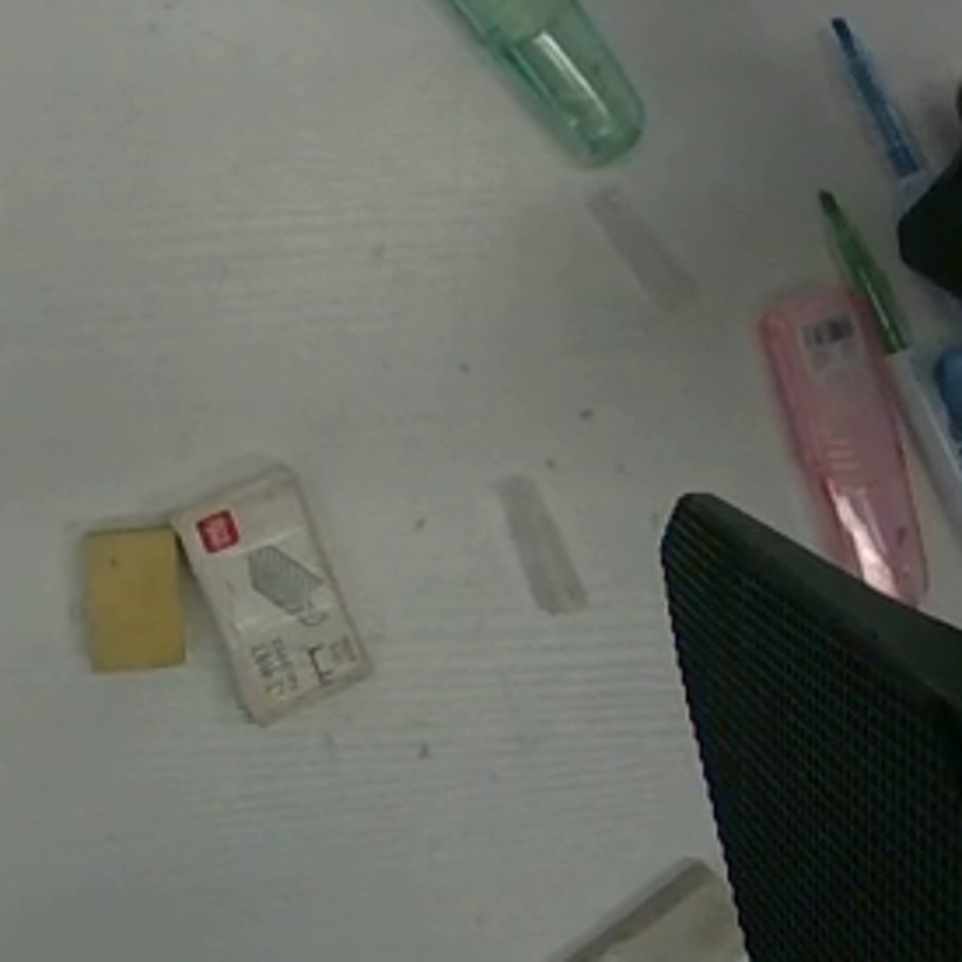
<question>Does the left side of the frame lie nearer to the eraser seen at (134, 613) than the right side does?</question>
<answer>yes</answer>
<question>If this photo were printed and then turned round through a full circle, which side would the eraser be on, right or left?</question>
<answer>left</answer>
